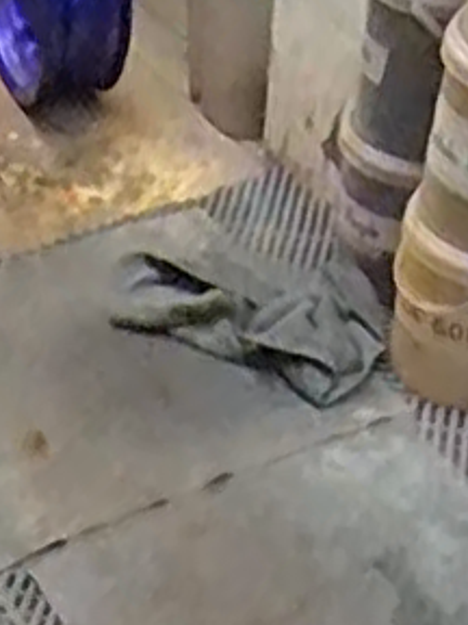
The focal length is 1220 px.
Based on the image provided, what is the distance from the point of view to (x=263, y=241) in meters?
1.390

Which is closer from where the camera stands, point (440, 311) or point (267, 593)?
point (267, 593)

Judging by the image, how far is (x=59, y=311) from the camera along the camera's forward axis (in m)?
1.268

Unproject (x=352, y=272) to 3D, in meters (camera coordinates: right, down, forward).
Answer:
(0.121, -0.040, 1.294)

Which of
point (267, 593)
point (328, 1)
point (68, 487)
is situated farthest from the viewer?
point (328, 1)

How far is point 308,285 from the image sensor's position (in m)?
1.253

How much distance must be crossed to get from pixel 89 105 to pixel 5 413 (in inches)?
23.79

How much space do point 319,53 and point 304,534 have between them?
589 mm

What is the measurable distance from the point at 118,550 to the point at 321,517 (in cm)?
18.3

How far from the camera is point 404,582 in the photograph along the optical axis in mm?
1014

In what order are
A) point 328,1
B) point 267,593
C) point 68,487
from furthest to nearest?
1. point 328,1
2. point 68,487
3. point 267,593

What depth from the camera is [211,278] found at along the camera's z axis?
49.58 inches

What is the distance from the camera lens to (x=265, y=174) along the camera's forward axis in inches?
59.17

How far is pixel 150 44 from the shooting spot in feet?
5.638

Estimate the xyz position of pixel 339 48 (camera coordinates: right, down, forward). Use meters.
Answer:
(0.111, -0.280, 1.376)

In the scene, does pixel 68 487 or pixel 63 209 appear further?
pixel 63 209

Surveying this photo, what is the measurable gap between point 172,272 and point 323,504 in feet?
1.083

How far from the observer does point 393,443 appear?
113.6 cm

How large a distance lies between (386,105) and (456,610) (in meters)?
0.483

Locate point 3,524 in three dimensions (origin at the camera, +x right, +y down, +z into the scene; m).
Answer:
(-0.199, 0.182, 1.029)

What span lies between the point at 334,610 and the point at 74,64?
839 millimetres

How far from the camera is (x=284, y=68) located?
4.708 feet
